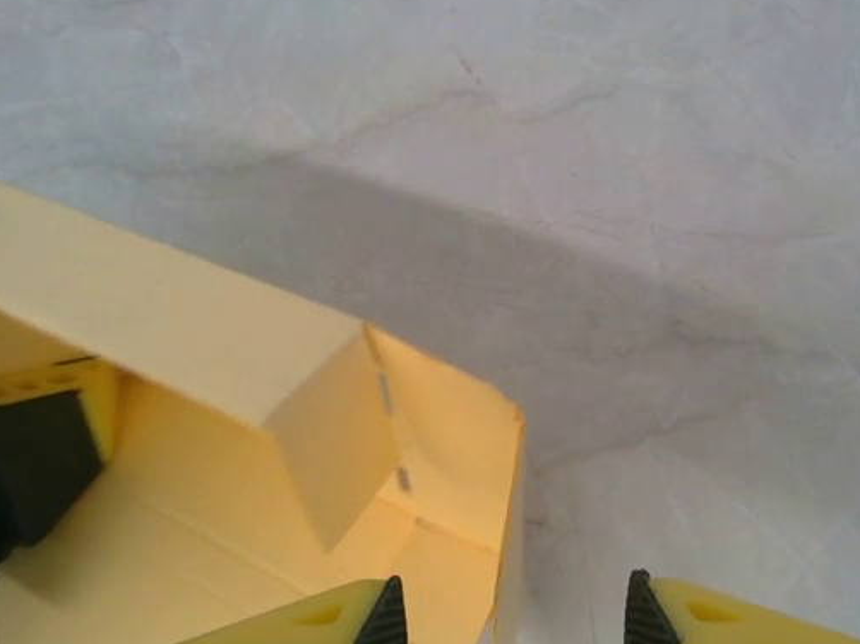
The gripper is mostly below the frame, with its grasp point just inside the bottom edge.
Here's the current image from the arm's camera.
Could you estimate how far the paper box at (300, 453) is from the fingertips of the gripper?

approximately 8.0 centimeters

